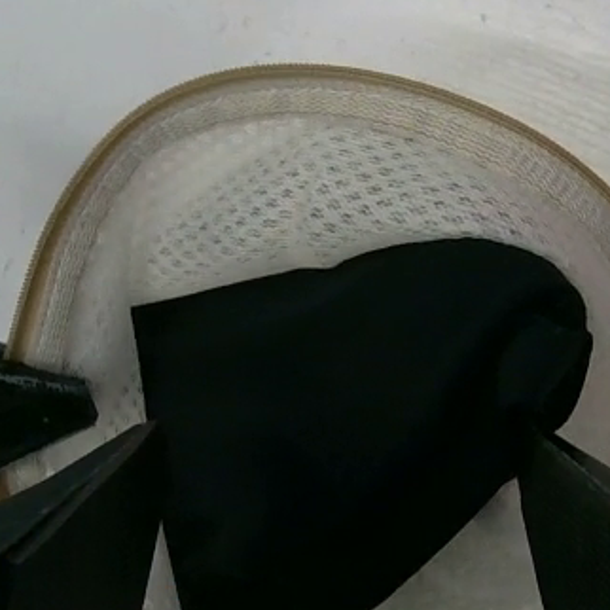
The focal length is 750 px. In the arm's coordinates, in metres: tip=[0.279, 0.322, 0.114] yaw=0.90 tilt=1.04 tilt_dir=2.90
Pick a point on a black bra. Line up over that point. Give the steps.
Black bra: at (347, 391)
Going straight down, the gripper lands at: (397, 409)
Offset right in the image ≈ -0.012 m
Offset up in the image ≈ 0.003 m
Image right, in the arm's axes = (cos(yaw), sin(yaw)) = (cos(0.90), sin(0.90)) = (0.622, 0.783)
Image up, in the arm's axes = (-sin(yaw), cos(yaw)) = (-0.783, 0.622)
Move = offset right * image right + offset up * image up = -0.012 * (0.622, 0.783) + 0.003 * (-0.783, 0.622) = (-0.010, -0.008) m
Target = tip + move = (0.279, 0.322) + (-0.010, -0.008) = (0.269, 0.314) m
Length of the move = sqrt((-0.010)^2 + (-0.008)^2) = 0.013 m
Lined up before moving (within 0.02 m)? 0.013 < 0.02, so yes
